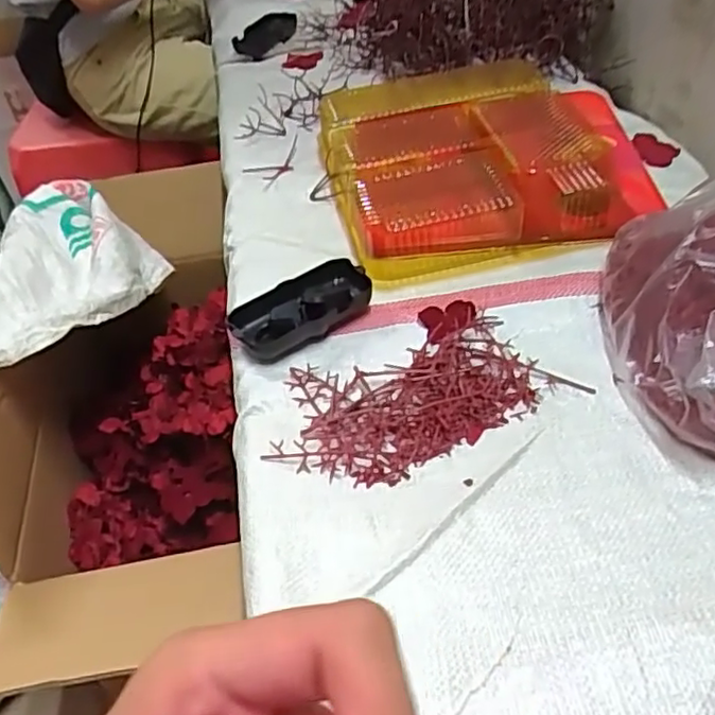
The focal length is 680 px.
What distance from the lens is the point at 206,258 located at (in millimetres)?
976

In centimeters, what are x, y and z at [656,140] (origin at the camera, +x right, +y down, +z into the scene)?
(29.1, -21.1, 66.6)

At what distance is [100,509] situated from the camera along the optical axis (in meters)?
0.820

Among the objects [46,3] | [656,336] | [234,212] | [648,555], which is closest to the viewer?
[648,555]

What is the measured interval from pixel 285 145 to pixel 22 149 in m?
0.581

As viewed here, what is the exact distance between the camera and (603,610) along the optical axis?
352 millimetres

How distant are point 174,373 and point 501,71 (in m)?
0.507

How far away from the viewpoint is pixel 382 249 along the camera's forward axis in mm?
568

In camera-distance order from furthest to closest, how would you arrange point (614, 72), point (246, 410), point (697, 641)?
1. point (614, 72)
2. point (246, 410)
3. point (697, 641)

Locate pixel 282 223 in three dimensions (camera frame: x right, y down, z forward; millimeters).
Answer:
(-69, -123, 629)

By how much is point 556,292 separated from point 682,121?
30.5 centimetres

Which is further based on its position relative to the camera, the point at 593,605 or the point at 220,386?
the point at 220,386

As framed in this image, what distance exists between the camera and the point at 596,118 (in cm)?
68.2

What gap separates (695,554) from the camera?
367 millimetres

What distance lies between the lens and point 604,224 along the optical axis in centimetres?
56.5

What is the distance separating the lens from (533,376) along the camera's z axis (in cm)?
46.6

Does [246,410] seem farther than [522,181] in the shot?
No

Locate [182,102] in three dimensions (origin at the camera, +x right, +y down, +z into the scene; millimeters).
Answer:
(-259, -378, 1013)

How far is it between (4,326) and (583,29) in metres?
0.725

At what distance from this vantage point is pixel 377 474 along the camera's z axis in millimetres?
426

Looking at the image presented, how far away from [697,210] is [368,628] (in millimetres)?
406

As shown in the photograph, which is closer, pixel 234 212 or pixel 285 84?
pixel 234 212

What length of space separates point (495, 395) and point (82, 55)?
0.870m
